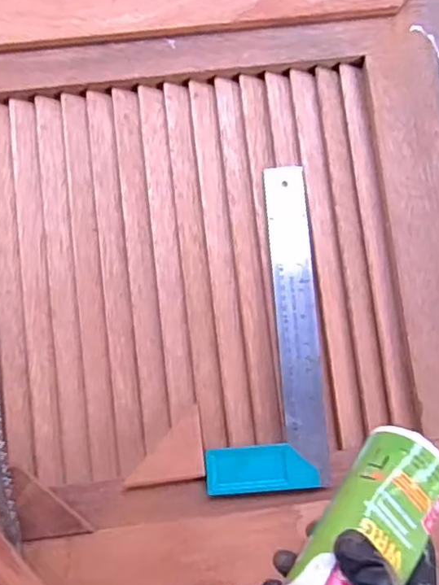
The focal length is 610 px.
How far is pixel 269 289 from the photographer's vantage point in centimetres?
57.8

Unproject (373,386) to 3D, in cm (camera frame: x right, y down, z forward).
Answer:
(14.5, 8.8, 56.3)

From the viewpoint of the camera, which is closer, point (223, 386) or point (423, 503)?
point (423, 503)

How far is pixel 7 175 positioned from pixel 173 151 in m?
0.162

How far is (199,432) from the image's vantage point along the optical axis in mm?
547

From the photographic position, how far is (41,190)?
1.978 ft

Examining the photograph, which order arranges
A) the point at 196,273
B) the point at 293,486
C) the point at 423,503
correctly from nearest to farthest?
1. the point at 423,503
2. the point at 293,486
3. the point at 196,273

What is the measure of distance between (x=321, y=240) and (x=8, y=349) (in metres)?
0.314

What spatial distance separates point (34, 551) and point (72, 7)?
503 millimetres

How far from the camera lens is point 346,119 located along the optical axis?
60.6cm

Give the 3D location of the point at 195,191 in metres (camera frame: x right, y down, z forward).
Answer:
(-0.023, -0.098, 0.600)

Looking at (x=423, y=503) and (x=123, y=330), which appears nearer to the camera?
(x=423, y=503)

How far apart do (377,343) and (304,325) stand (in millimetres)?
73

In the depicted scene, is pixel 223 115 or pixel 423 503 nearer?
pixel 423 503

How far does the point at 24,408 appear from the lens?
1.860 ft

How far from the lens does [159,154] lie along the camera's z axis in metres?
0.606

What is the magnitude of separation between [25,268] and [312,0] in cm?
37.9

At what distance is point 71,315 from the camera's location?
0.582 m

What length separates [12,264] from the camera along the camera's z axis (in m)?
0.592

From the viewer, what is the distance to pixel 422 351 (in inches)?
21.81

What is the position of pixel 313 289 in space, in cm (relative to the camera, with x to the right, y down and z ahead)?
(9.0, -0.3, 57.5)

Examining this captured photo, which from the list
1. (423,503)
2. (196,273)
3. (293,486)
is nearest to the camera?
(423,503)

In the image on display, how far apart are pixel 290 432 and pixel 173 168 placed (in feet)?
0.910
